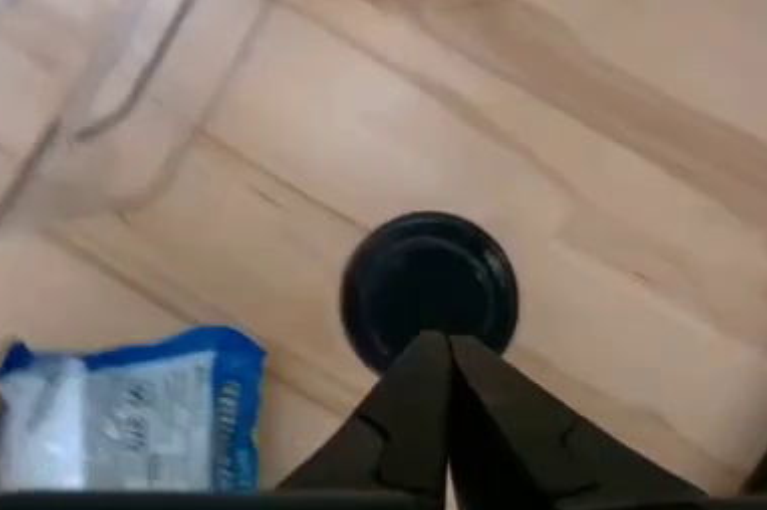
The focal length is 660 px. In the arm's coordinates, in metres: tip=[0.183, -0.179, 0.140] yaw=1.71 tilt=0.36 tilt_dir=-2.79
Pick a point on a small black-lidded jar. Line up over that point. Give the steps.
Small black-lidded jar: at (428, 284)
Going straight down, the gripper lands at: (443, 293)
Offset right in the picture ≈ -0.005 m
Offset up in the picture ≈ 0.010 m
Picture right, in the arm's axes = (cos(yaw), sin(yaw)) = (cos(1.71), sin(1.71)) = (-0.139, 0.990)
Picture up, in the arm's axes = (-sin(yaw), cos(yaw)) = (-0.990, -0.139)
Move = offset right × picture right + offset up × picture up = -0.005 × (-0.139, 0.990) + 0.010 × (-0.990, -0.139) = (-0.009, -0.006) m
Target = tip + move = (0.183, -0.179) + (-0.009, -0.006) = (0.174, -0.185) m
Length of the move = √((-0.009)² + (-0.006)²) = 0.011 m
Lined up already (within 0.02 m)? 0.011 < 0.02, so yes
